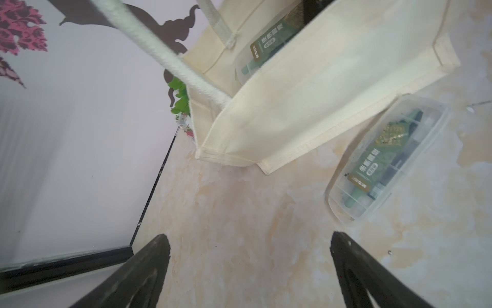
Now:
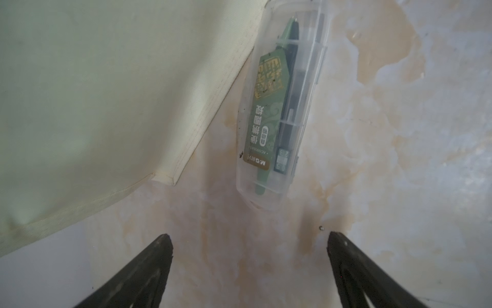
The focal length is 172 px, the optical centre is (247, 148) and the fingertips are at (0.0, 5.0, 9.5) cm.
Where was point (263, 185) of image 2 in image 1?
[357, 201]
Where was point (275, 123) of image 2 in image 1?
[385, 164]
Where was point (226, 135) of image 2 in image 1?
[330, 158]
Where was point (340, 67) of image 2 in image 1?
[445, 149]
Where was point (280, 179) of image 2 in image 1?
[369, 203]
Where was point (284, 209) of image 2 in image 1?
[361, 226]
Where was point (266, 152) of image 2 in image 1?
[370, 180]
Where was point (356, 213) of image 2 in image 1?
[425, 251]
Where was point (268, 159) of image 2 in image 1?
[370, 185]
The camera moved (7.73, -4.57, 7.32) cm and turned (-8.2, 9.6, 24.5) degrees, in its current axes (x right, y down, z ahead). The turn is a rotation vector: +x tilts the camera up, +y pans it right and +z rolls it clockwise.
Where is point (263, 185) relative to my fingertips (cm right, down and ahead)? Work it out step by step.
In image 1: (357, 201)
Lens distortion: small
Without the rotation = (357, 201) rotated by (8.2, -9.6, -24.5) degrees = (325, 133)
Parallax in x = 325 - 263 = 62 px
Pixels from centre = 325 - 247 = 78 px
Depth = (focal length * move right - pixels from centre * move ahead) / parallax = (172 * 7.73 - 78 * 7.32) / 62 = (1329.56 - 570.96) / 62 = 758.6 / 62 = 12.2 cm
Right of the camera = (x - centre x) * depth / focal length = (263 - 247) * 12.2 / 172 = 1.1 cm
Down from the camera = (y - centre y) * depth / focal length = (185 - 148) * 12.2 / 172 = 2.6 cm
From the fingertips = (right, down, depth) - fingertips = (1.1, 2.6, 12.2) - (0.0, 5.0, 9.5) = (1.1, -2.4, 2.7) cm
Is that point where the fingertips would close? no
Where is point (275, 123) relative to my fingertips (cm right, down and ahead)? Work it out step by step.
In image 1: (385, 164)
Lens distortion: small
Without the rotation = (385, 164) rotated by (8.2, -9.6, -24.5) degrees = (336, 92)
Parallax in x = 336 - 275 = 61 px
Pixels from centre = 336 - 247 = 89 px
Depth = (focal length * move right - pixels from centre * move ahead) / parallax = (172 * 7.73 - 89 * 7.32) / 61 = (1329.56 - 651.48) / 61 = 678.08 / 61 = 11.1 cm
Right of the camera = (x - centre x) * depth / focal length = (275 - 247) * 11.1 / 172 = 1.8 cm
Down from the camera = (y - centre y) * depth / focal length = (123 - 148) * 11.1 / 172 = -1.6 cm
From the fingertips = (right, down, depth) - fingertips = (1.8, -1.6, 11.1) - (0.0, 5.0, 9.5) = (1.8, -6.6, 1.6) cm
Is that point where the fingertips would close? no
